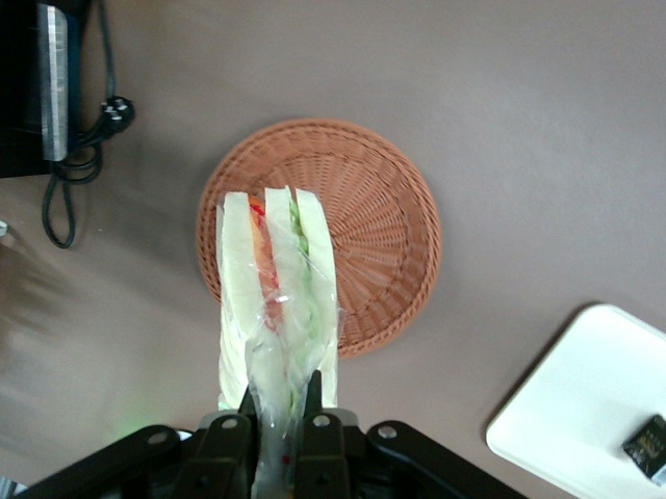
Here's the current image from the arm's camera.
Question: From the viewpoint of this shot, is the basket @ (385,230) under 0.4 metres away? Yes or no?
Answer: No

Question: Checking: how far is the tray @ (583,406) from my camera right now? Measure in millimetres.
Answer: Approx. 561 millimetres

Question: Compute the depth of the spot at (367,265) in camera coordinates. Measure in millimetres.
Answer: Approx. 523 millimetres

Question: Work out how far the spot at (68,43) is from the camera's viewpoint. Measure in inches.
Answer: Approx. 17.7 inches

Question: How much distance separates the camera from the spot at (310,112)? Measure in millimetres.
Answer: Approx. 492 millimetres

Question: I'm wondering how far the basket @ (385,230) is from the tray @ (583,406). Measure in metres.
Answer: Approx. 0.378 metres

